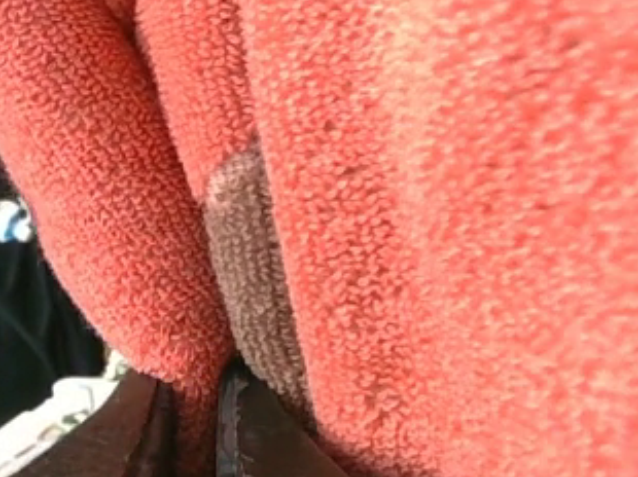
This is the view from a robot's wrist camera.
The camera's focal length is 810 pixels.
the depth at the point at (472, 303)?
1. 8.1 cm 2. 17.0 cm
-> 1.
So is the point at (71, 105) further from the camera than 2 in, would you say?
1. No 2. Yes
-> 2.
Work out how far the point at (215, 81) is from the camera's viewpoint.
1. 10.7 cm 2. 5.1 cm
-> 1.
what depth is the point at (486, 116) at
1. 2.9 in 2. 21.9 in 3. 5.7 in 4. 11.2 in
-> 1.
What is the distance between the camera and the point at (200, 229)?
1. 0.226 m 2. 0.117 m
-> 2.
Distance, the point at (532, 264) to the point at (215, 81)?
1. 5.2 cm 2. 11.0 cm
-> 1.
